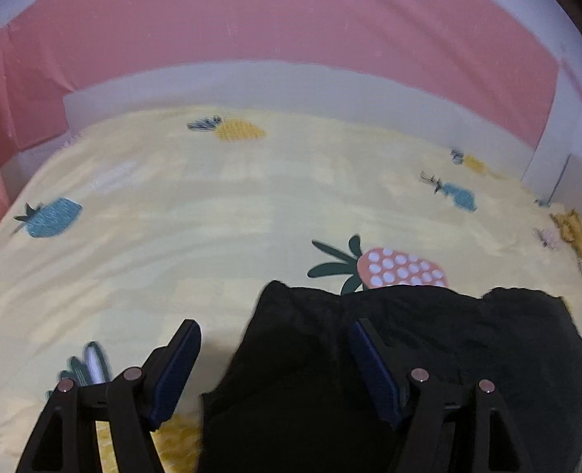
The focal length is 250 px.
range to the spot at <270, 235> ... 0.31m
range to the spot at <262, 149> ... 0.48m
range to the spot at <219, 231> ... 0.30m
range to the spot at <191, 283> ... 0.24m
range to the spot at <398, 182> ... 0.48m
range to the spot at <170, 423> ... 0.14m
